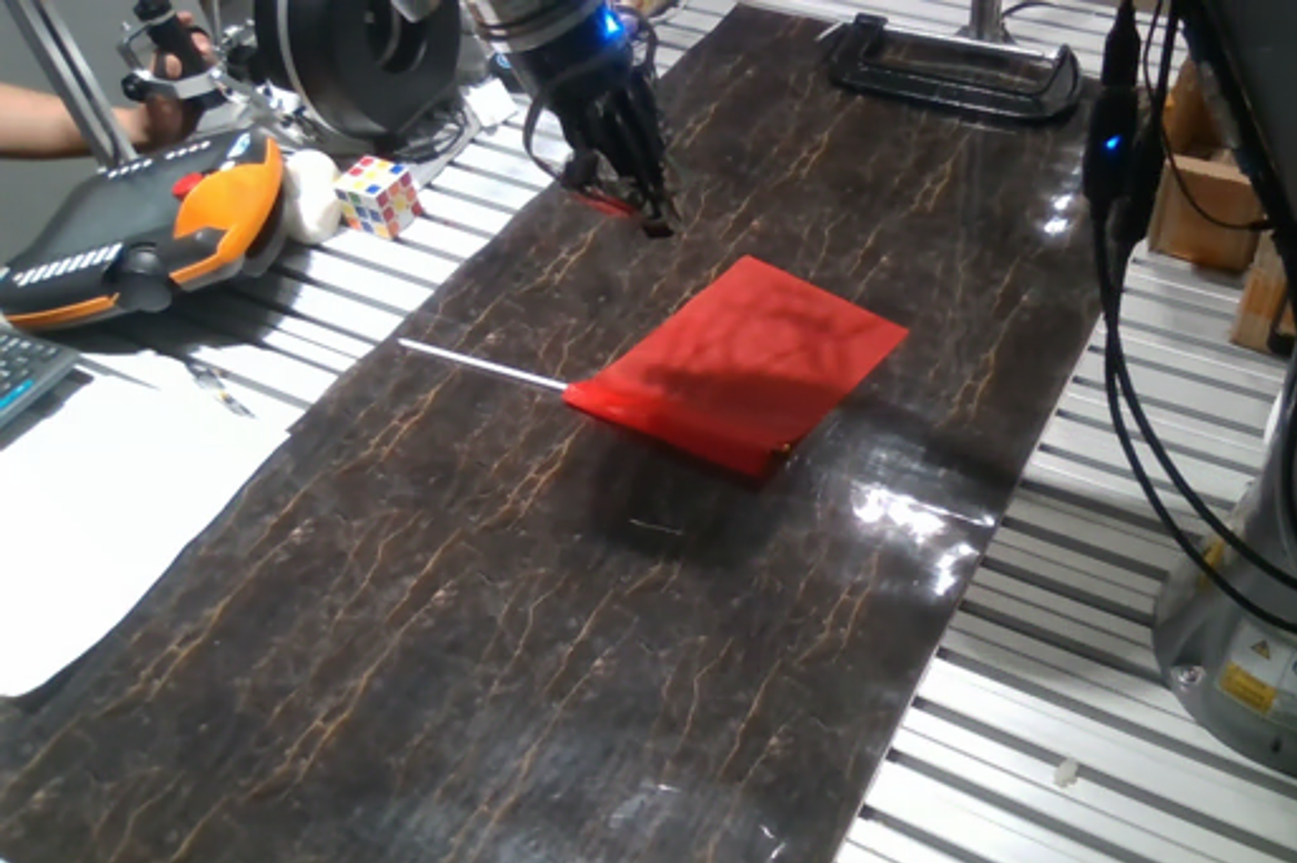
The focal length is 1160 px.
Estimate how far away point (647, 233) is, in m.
0.82
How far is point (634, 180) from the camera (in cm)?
77.8
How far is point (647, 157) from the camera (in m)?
0.79
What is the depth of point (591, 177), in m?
0.73
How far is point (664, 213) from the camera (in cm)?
82.9
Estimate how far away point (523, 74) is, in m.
0.71
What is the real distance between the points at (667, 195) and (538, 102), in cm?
12.2
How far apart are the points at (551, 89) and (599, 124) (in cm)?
4.1
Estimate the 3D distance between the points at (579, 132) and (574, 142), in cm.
1.0
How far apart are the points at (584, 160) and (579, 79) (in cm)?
5.2
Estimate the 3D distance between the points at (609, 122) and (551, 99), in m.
0.04
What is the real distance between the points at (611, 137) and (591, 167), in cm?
2.6
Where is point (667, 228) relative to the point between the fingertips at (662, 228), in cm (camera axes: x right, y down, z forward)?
0.6, 0.3, -1.6
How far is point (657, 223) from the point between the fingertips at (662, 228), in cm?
2.0
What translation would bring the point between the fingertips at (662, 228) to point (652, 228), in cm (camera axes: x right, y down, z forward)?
-0.4, 0.4, -2.3
